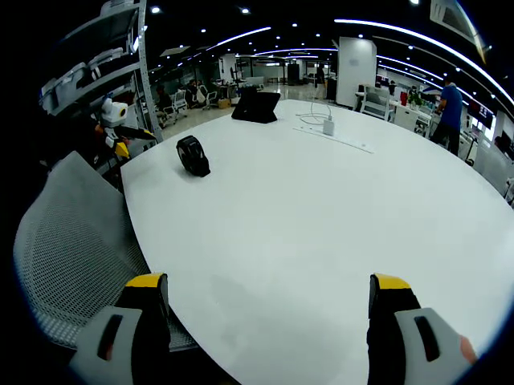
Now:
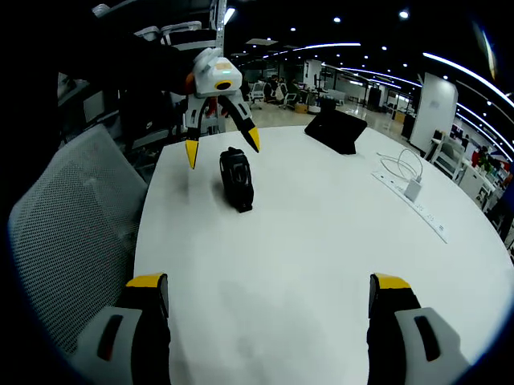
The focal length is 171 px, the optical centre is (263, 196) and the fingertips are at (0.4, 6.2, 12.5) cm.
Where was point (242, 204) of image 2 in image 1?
[202, 171]
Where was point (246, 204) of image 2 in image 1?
[205, 169]
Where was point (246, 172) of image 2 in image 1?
[200, 147]
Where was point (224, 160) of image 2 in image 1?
[181, 144]
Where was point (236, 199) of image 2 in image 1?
[198, 168]
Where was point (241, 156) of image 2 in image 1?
[192, 138]
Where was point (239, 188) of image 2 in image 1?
[197, 160]
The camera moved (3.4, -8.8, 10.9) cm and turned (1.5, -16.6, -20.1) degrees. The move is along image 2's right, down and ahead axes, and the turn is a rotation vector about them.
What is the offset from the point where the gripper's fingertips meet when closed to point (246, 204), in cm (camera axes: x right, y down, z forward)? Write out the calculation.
Match in image 1: (205, 169)
Lens distortion: too large to triangulate
Estimated depth ≈ 29.3 cm
Right of the camera = (x - centre x) × depth / focal length = (246 - 263) × 29.3 / 171 = -2.9 cm
Down from the camera = (y - centre y) × depth / focal length = (204 - 196) × 29.3 / 171 = 1.4 cm
From the fingertips = (right, down, depth) - fingertips = (-2.9, 1.4, 29.3) - (0.4, 6.2, 12.5) = (-3.3, -4.8, 16.8) cm
Would the fingertips close on that exact spot? no
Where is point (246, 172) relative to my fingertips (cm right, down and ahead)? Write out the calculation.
Match in image 1: (200, 147)
Lens distortion: too large to triangulate
Estimated depth ≈ 27.6 cm
Right of the camera = (x - centre x) × depth / focal length = (246 - 263) × 27.6 / 171 = -2.7 cm
Down from the camera = (y - centre y) × depth / focal length = (172 - 196) × 27.6 / 171 = -3.9 cm
From the fingertips = (right, down, depth) - fingertips = (-2.7, -3.9, 27.6) - (0.4, 6.2, 12.5) = (-3.1, -10.1, 15.1) cm
Would the fingertips close on that exact spot? no
